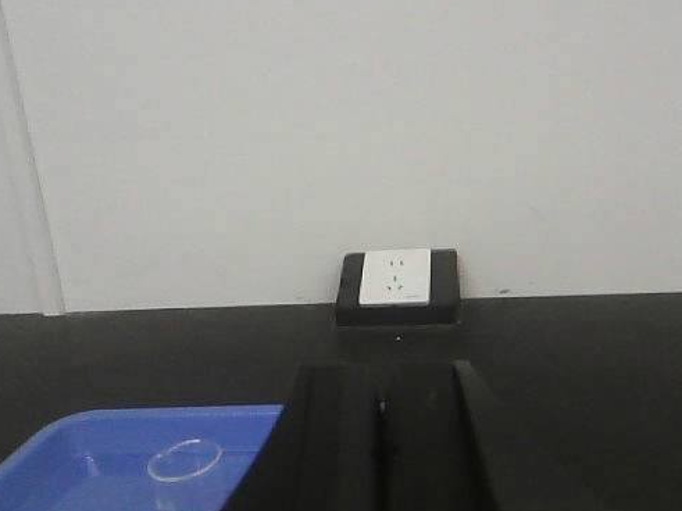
Query: Point (336, 331) — depth?
Result: 82.2 centimeters.
Query: Check whether the distance from the camera to point (113, 107) exceeds 50 centimeters. True or false?
Result: True.
Query: distance point (113, 107) and point (336, 331)
Result: 41.9 centimeters.
Query: what depth is point (68, 333) at
Result: 92.0 centimeters.
Query: What's the camera's distance to point (488, 189)?
Result: 84.6 centimeters.
